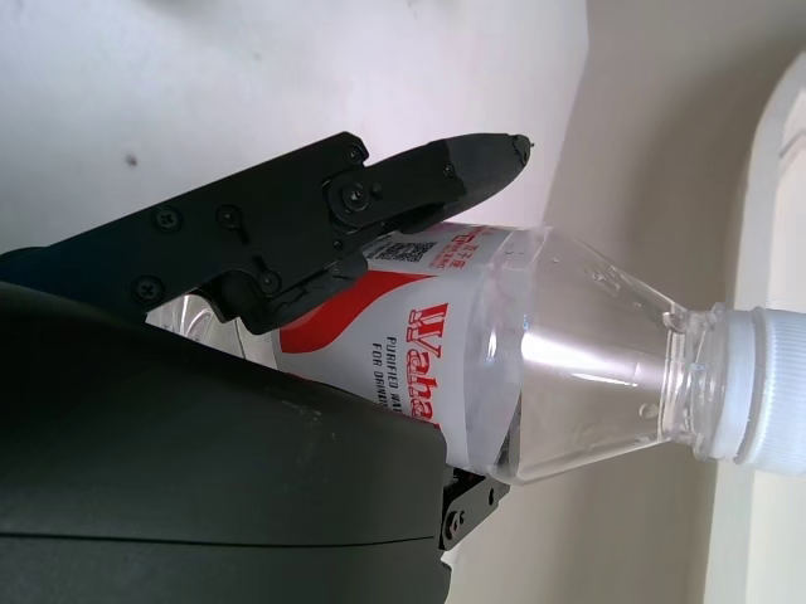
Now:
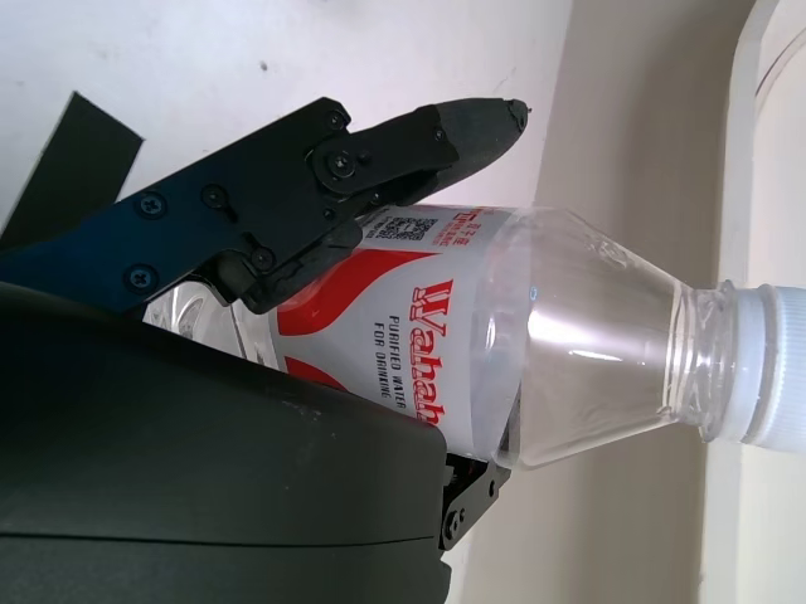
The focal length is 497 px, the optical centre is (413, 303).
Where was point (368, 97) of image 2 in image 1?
hidden
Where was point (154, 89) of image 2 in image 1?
out of view
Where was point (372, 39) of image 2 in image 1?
[337, 96]
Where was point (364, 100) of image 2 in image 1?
hidden
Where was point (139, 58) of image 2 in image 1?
out of view
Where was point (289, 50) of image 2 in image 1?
[189, 118]
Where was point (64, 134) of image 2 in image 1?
out of view
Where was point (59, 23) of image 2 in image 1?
out of view
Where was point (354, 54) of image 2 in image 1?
[307, 118]
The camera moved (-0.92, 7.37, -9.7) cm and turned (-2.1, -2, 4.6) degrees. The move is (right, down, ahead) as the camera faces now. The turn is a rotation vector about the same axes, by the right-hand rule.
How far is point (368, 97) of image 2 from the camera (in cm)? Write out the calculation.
Match in image 1: hidden, so can't triangulate
Depth ~ 34.4 cm
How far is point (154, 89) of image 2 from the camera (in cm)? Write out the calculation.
Match in image 1: out of view, so can't triangulate
Depth ~ 20.5 cm
